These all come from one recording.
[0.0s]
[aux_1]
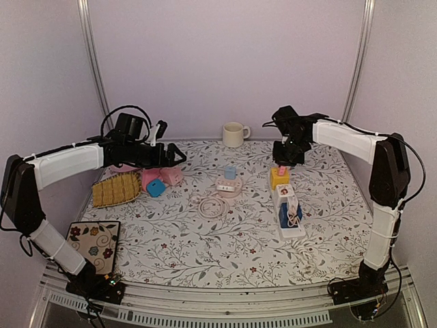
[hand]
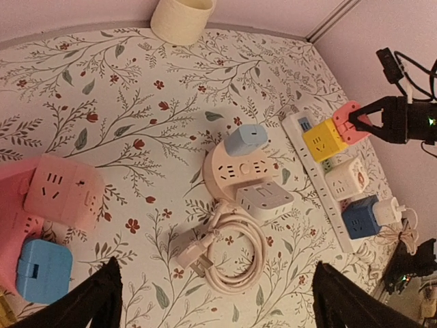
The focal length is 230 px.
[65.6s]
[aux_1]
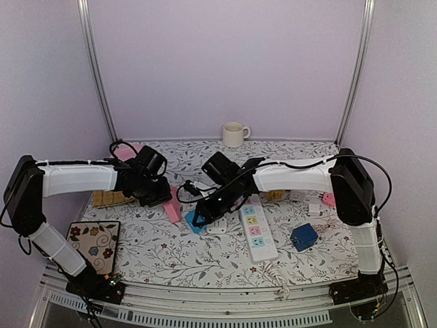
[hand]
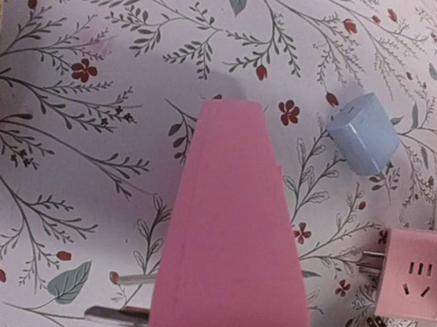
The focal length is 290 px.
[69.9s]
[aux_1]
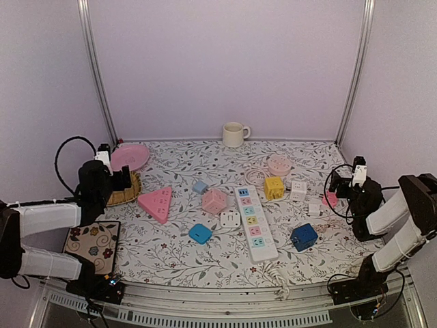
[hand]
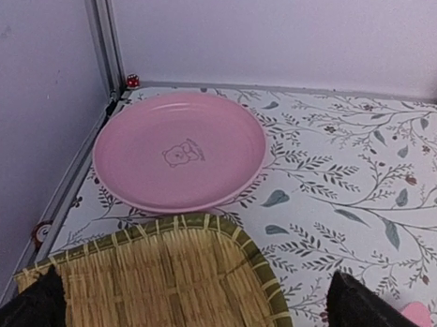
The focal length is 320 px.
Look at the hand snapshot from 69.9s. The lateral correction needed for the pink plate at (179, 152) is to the left.
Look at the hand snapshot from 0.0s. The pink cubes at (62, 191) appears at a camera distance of 174 millimeters.
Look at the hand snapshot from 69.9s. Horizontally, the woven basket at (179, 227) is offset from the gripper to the left.
